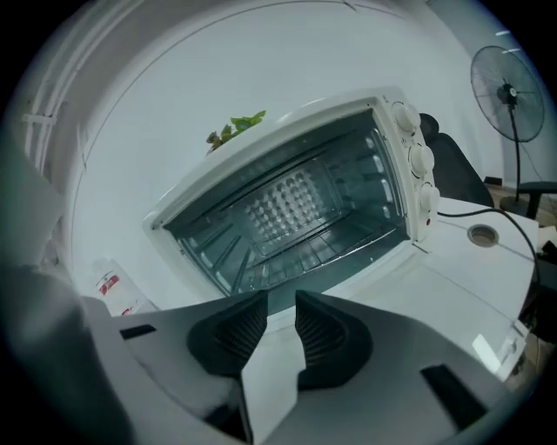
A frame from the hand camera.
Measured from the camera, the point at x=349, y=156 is 22.2 cm away.
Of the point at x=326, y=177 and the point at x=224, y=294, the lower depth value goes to the point at x=224, y=294.
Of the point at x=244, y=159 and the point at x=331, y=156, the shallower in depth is the point at x=244, y=159.
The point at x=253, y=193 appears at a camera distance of 37.8 cm.
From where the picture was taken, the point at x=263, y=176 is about 19.0 cm away.
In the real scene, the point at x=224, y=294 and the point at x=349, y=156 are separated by 33.4 cm, point to point.
